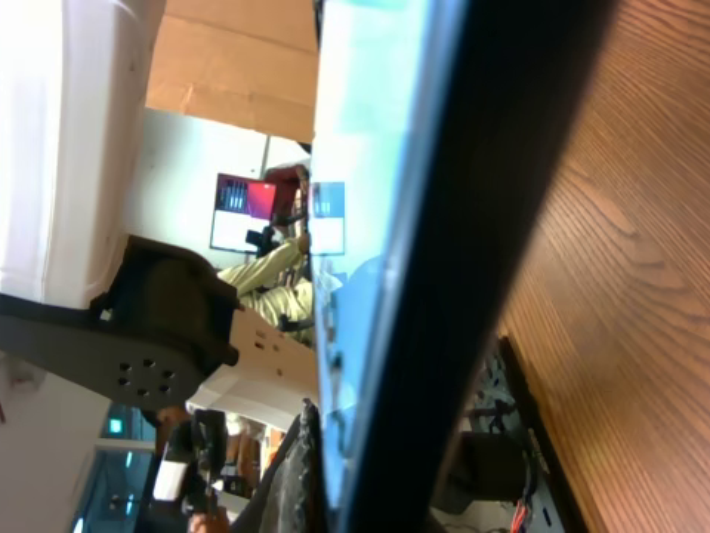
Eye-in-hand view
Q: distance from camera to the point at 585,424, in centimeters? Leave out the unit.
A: 43.5
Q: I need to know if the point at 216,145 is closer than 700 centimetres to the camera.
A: yes
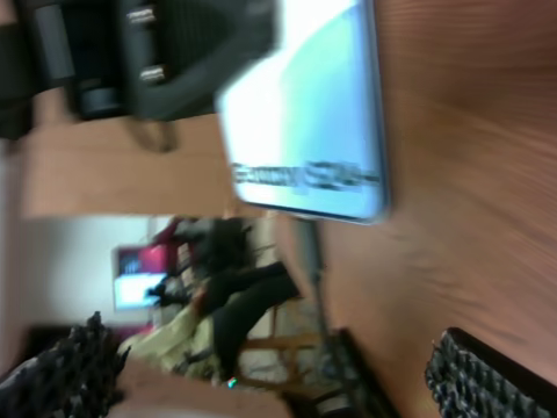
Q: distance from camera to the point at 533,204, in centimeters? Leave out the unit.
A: 30.6
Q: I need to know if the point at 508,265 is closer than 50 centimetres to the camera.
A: yes
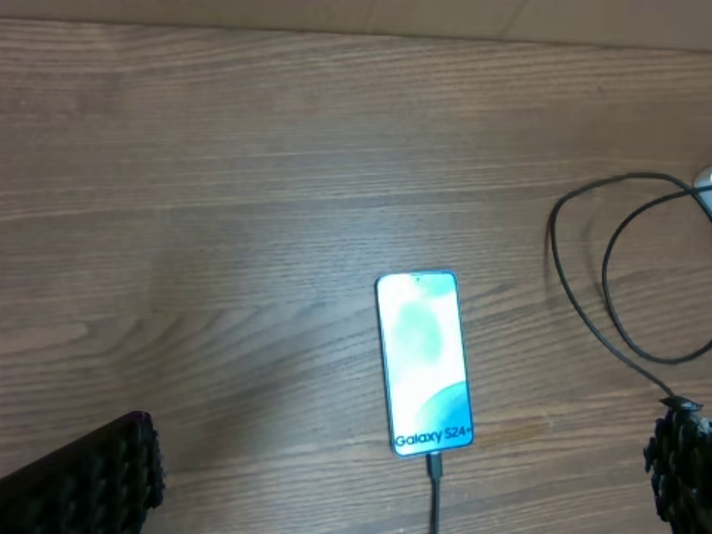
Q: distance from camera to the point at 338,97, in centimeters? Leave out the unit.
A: 45.6
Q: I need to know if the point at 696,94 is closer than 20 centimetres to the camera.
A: no
